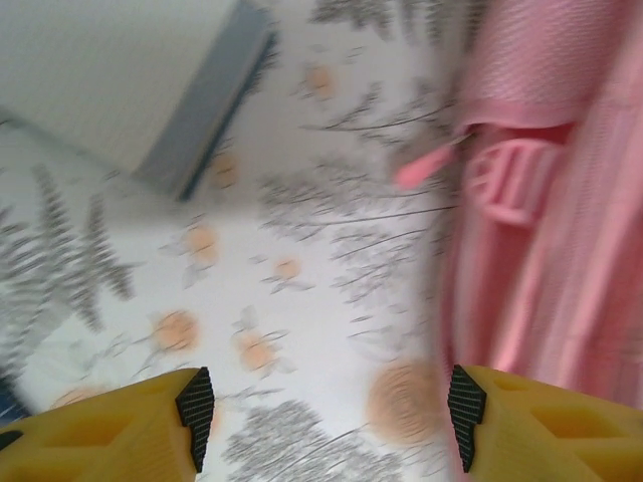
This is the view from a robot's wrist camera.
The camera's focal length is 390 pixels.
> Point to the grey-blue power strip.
Not in frame
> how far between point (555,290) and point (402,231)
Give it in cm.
7.3 centimetres
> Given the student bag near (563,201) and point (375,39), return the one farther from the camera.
Point (375,39)
